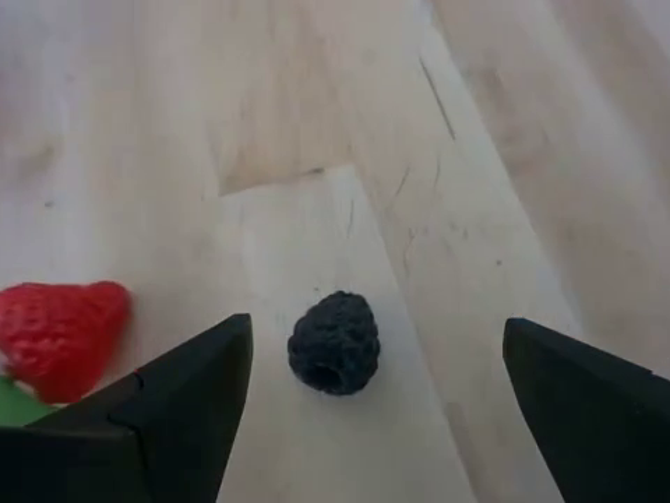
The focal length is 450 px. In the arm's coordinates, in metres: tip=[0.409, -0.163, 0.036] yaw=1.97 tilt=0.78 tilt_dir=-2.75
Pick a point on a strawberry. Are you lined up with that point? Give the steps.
Strawberry: at (50, 326)
Going straight down, the gripper lands at: (379, 337)
Gap right in the image: about -0.077 m
Gap up in the image: about 0.000 m
Image right, in the arm's axes = (cos(yaw), sin(yaw)) = (cos(1.97), sin(1.97)) = (-0.389, 0.921)
Image up, in the arm's axes = (-sin(yaw), cos(yaw)) = (-0.921, -0.389)
Move = gap right * image right + gap up * image up = -0.077 * (-0.389, 0.921) + 0.000 * (-0.921, -0.389) = (0.030, -0.071) m
Target = tip + move = (0.409, -0.163) + (0.030, -0.071) = (0.439, -0.234) m
Length of the move = sqrt(0.030^2 + (-0.071)^2) = 0.077 m
Lined up (within 0.02 m)? 0.077 >= 0.02, so no
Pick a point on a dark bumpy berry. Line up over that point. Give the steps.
Dark bumpy berry: at (332, 343)
Going straight down, the gripper lands at: (379, 337)
Gap right in the image: about -0.012 m
Gap up in the image: about -0.003 m
Image right, in the arm's axes = (cos(yaw), sin(yaw)) = (cos(1.97), sin(1.97)) = (-0.389, 0.921)
Image up, in the arm's axes = (-sin(yaw), cos(yaw)) = (-0.921, -0.389)
Move = gap right * image right + gap up * image up = -0.012 * (-0.389, 0.921) + (-0.003) * (-0.921, -0.389) = (0.007, -0.010) m
Target = tip + move = (0.409, -0.163) + (0.007, -0.010) = (0.416, -0.173) m
Length of the move = sqrt(0.007^2 + (-0.010)^2) = 0.012 m
Lined up already (within 0.02 m)? 0.012 < 0.02, so yes
